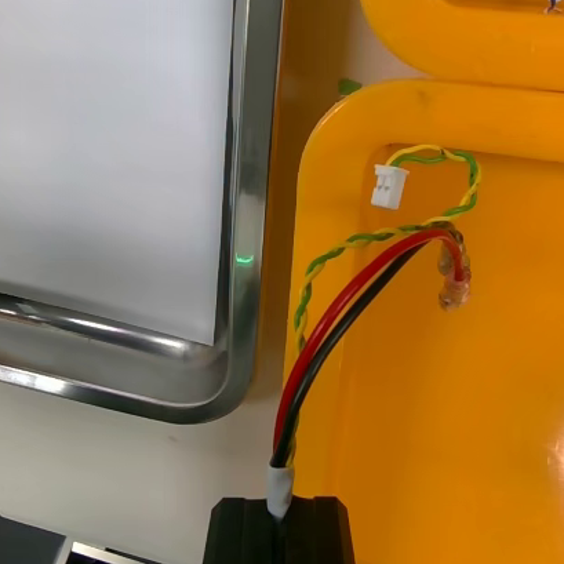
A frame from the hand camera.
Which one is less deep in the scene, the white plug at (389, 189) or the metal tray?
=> white plug
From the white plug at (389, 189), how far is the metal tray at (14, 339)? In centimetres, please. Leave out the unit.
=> 19.8
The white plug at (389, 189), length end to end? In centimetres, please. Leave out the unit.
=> 1.0
